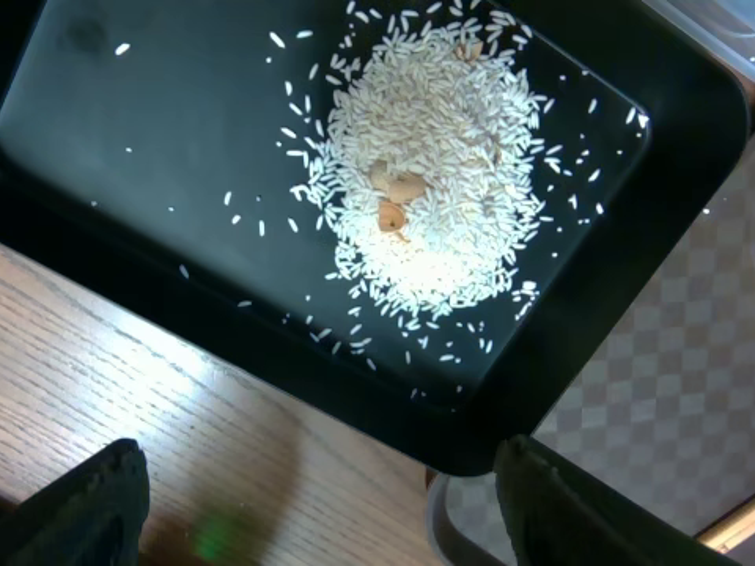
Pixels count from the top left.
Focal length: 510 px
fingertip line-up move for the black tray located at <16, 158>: Left: 12.8 cm / up: 2.5 cm
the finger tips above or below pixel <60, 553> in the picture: Above
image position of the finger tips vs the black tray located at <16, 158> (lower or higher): Lower
